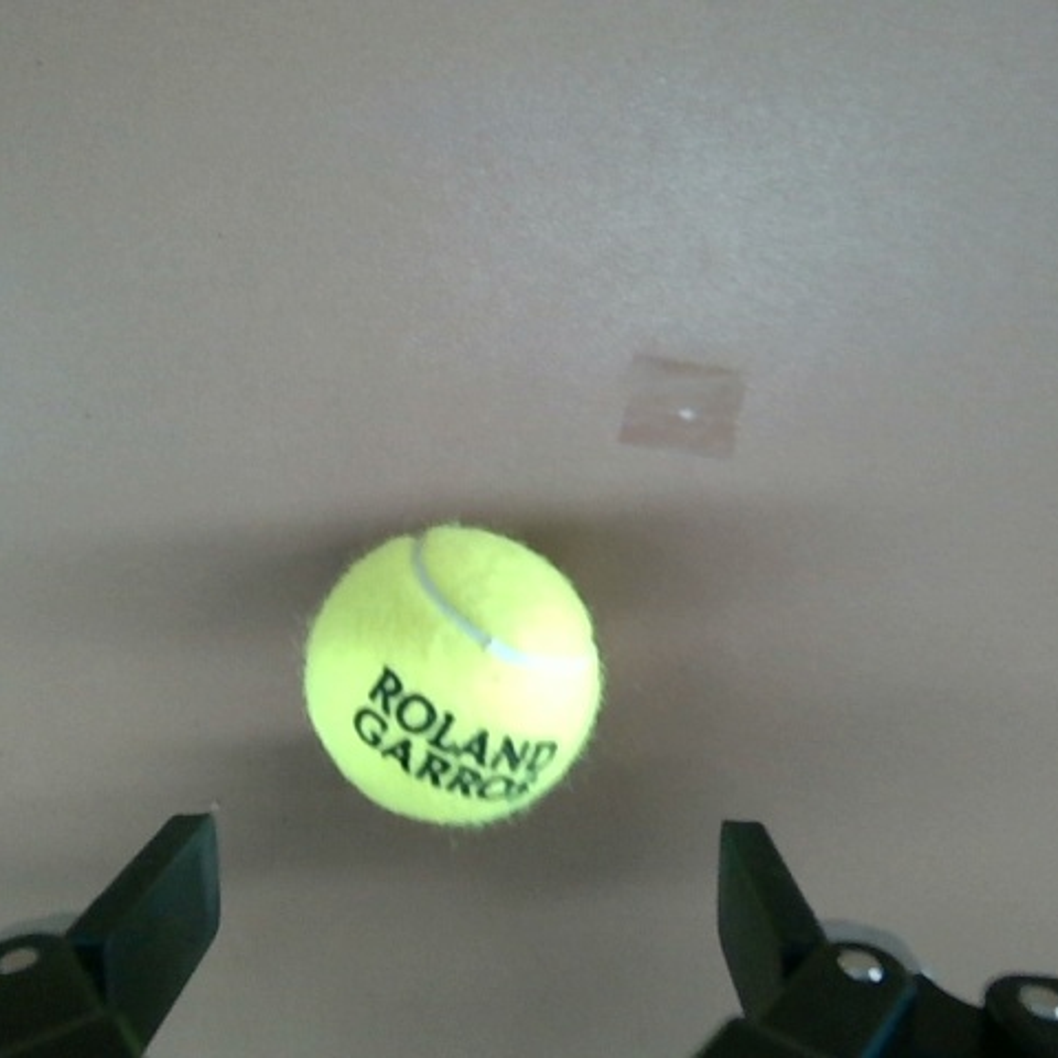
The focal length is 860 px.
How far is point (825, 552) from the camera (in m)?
0.225
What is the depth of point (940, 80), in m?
0.204
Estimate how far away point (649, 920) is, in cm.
24.5
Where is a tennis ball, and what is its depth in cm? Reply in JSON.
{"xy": [450, 644], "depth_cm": 17.3}
